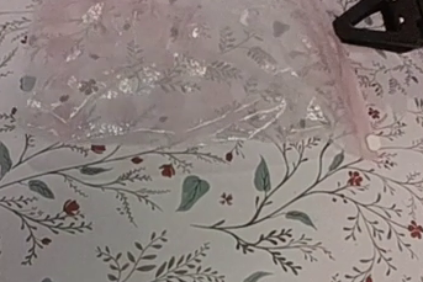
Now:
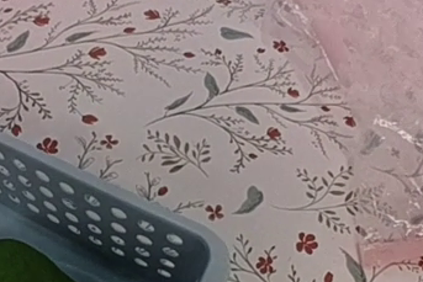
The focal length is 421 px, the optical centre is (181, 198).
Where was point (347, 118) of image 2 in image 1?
[164, 167]
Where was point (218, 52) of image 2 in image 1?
[15, 112]
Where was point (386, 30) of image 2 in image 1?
[231, 32]
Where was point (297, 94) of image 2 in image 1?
[103, 148]
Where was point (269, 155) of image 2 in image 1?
[65, 236]
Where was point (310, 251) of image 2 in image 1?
out of view
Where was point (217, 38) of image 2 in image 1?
[16, 93]
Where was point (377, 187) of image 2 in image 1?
[199, 250]
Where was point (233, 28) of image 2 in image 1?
[35, 75]
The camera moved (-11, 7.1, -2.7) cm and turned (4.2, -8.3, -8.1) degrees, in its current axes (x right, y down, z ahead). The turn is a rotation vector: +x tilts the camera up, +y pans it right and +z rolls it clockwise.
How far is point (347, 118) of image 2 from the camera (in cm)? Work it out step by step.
In image 1: (164, 167)
Lens distortion: too large to triangulate
Depth by eye ≈ 34.4 cm
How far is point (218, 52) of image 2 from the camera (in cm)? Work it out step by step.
In image 1: (15, 112)
Lens distortion: too large to triangulate
Depth by eye ≈ 36.1 cm
